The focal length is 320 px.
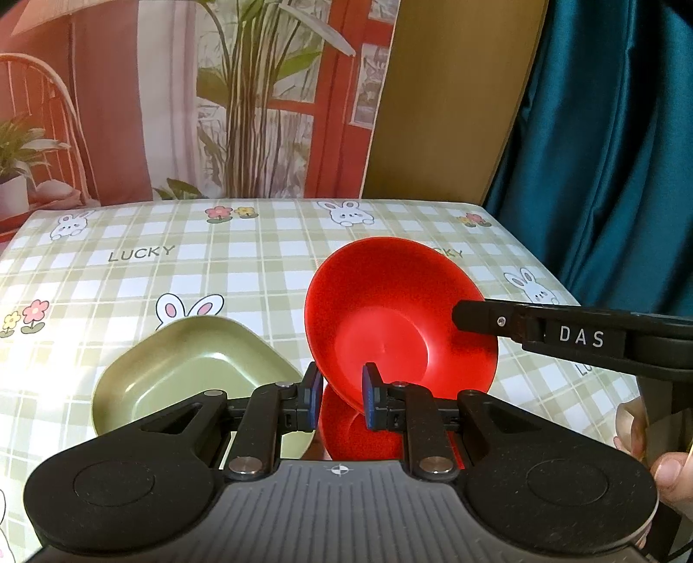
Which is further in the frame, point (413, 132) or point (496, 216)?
point (496, 216)

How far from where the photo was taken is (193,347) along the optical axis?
0.769ft

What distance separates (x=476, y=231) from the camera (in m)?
0.505

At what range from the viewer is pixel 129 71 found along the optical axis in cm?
29.8

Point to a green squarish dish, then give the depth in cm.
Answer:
(186, 368), 22.6 cm

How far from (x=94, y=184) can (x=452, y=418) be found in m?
0.592

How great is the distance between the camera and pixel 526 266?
1.473ft

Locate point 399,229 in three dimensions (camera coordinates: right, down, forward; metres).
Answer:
(0.094, -0.091, 0.462)

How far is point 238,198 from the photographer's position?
47.9cm

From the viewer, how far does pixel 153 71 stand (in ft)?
1.035

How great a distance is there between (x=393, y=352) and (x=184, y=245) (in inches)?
11.45

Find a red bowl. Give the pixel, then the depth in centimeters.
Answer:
(389, 320), 20.6 centimeters

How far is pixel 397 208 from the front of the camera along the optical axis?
51.8cm

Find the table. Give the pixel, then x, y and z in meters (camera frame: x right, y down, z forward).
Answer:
[260,269], at (-0.083, -0.025, 0.350)

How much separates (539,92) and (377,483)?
67.4 centimetres

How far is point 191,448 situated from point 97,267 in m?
0.357

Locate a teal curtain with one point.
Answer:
(607, 151)

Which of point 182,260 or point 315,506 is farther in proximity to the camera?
point 182,260

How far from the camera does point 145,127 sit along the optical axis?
376 mm

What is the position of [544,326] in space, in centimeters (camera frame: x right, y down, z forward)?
(9.9, 1.7, 12.9)

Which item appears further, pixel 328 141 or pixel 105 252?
pixel 328 141
